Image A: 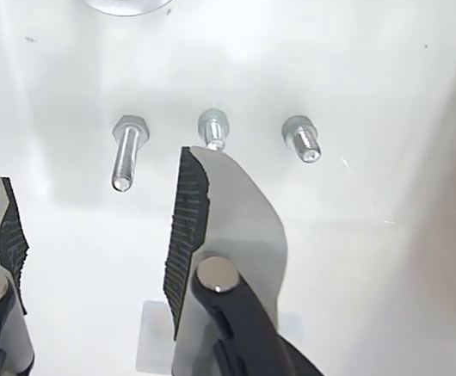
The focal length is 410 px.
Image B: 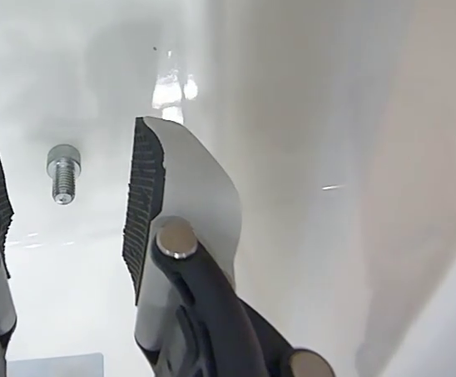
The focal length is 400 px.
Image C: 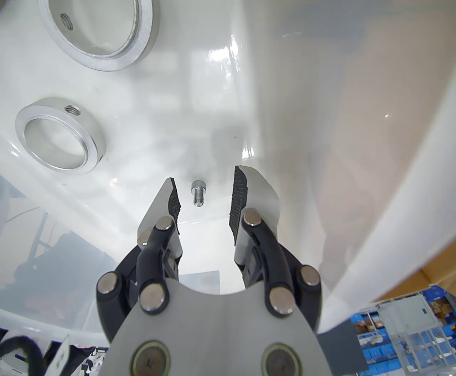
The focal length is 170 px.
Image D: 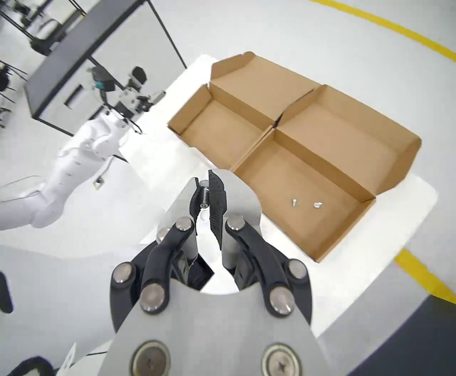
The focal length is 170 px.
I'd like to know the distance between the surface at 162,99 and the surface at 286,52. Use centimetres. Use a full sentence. The distance of the surface at 162,99 from the surface at 286,52 is about 136.0 cm.
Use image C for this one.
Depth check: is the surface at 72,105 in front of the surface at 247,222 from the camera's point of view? Nope
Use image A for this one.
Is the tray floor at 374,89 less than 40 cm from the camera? Yep
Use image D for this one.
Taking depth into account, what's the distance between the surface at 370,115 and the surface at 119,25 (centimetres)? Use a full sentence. The real-world distance between the surface at 370,115 and the surface at 119,25 is approximately 103.9 cm.
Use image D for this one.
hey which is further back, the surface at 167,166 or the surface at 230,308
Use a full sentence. Out of the surface at 167,166 and the surface at 230,308, the one further from the camera is the surface at 167,166.
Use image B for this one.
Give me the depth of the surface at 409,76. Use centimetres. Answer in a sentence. The distance between the camera and the surface at 409,76 comes out to 15.1 cm.
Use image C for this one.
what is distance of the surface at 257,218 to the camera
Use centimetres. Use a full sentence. The surface at 257,218 appears at a camera distance of 8.4 cm.
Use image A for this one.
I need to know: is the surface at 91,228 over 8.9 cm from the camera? Yep
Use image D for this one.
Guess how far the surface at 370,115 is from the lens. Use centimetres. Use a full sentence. Looking through the camera, the surface at 370,115 is about 49.2 cm away.
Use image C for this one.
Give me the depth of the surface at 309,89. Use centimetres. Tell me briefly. The surface at 309,89 sits 9.7 cm from the camera.
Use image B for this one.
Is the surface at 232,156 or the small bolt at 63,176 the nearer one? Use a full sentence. Of the surface at 232,156 and the small bolt at 63,176, the shallower in depth is the small bolt at 63,176.
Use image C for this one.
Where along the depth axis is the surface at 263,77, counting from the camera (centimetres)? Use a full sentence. Relative to the camera, the surface at 263,77 sits at a depth of 9.3 cm.
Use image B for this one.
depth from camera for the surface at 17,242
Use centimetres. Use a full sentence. The surface at 17,242 appears at a camera distance of 17.2 cm.
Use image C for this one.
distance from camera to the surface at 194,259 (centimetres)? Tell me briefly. The surface at 194,259 is at a depth of 25.1 cm.
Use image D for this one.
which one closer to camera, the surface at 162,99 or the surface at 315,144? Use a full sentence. Measured from the camera, the closer of the surface at 162,99 and the surface at 315,144 is the surface at 315,144.
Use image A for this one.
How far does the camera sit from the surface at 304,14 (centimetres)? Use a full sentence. The distance from the camera to the surface at 304,14 is 15.4 cm.
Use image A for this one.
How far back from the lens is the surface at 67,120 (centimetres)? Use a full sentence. The z-distance from the camera to the surface at 67,120 is 17.0 cm.
